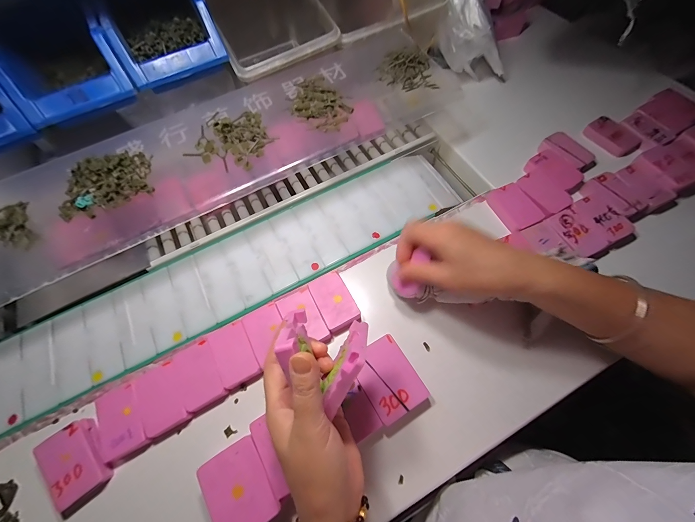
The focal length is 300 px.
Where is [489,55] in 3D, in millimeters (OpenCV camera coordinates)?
(250, -362, 524)

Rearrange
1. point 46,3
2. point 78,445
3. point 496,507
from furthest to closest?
1. point 46,3
2. point 78,445
3. point 496,507

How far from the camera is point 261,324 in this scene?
359mm

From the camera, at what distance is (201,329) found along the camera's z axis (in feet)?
1.221

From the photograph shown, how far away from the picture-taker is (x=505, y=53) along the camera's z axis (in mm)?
584

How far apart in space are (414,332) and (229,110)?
383 millimetres

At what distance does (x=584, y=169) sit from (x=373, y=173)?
0.326 metres

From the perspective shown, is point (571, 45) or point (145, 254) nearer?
point (145, 254)

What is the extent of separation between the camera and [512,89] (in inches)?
22.28

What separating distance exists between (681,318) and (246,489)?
0.412m

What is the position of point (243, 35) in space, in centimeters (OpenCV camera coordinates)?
(-20.8, -45.1, 59.6)

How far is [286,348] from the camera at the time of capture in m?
0.211

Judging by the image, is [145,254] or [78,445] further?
[145,254]

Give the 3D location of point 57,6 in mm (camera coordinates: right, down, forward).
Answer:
(-396, -348, 407)

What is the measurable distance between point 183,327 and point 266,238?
0.510ft

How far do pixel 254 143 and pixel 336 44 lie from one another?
8.18 inches

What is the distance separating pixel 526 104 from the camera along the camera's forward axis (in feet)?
1.861

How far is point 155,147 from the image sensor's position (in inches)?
14.84

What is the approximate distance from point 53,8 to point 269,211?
39.1 cm

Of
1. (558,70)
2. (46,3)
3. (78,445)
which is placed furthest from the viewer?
(558,70)

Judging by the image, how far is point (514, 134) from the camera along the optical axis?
1.739ft

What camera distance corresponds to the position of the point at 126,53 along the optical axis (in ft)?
1.202

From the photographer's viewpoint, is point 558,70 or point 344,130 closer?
point 344,130
